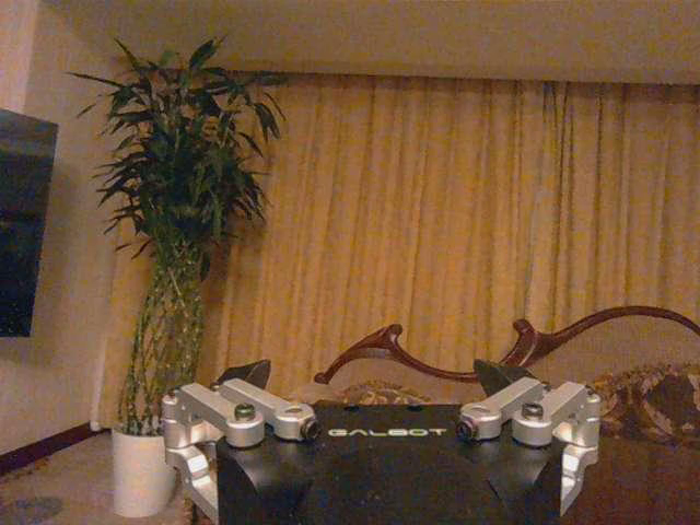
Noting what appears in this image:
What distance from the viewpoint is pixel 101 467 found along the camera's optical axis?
7.271 ft

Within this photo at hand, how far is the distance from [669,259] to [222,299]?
2.552 meters

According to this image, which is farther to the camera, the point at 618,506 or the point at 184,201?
the point at 184,201

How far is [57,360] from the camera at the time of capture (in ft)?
7.724

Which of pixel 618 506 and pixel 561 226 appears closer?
pixel 618 506

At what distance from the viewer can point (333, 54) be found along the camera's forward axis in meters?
2.360

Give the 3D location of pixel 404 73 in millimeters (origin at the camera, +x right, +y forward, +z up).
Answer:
(309, 2535, 1145)

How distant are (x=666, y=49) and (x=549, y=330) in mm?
1473

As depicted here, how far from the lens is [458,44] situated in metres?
2.142

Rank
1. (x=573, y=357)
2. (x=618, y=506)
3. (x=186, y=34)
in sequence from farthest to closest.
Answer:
(x=186, y=34) → (x=573, y=357) → (x=618, y=506)

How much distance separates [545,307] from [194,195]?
1909 millimetres

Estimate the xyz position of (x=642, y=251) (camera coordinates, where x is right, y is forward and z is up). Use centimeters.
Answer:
(160.9, 236.6, 9.2)

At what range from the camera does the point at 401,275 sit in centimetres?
250.7

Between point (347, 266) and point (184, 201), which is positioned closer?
point (184, 201)

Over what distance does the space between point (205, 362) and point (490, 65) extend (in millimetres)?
2345

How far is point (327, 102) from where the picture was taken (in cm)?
264.8

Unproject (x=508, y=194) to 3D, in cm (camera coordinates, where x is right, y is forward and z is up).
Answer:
(89.1, 245.3, 42.0)

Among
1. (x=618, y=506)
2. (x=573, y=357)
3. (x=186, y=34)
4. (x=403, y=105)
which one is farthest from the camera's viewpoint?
(x=403, y=105)

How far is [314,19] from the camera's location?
79.86 inches

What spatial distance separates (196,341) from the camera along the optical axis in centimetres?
203.0

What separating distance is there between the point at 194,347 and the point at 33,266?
30.03 inches

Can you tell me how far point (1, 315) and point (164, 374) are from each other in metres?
0.694

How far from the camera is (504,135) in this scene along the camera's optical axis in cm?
249.2
